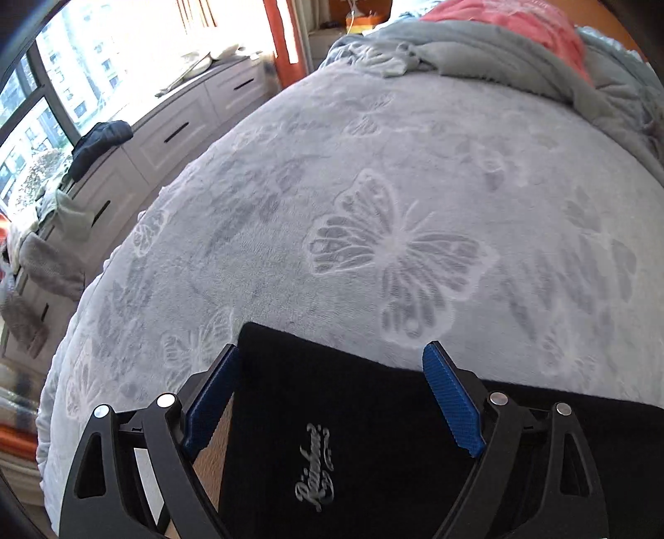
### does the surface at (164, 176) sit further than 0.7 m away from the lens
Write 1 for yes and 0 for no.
1

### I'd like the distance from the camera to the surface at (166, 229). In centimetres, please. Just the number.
18.2

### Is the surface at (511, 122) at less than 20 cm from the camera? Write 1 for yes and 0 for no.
0

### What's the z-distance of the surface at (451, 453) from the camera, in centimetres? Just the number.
9.1

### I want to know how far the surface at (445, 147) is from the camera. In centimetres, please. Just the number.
20.8

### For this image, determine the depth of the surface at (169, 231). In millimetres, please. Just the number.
181

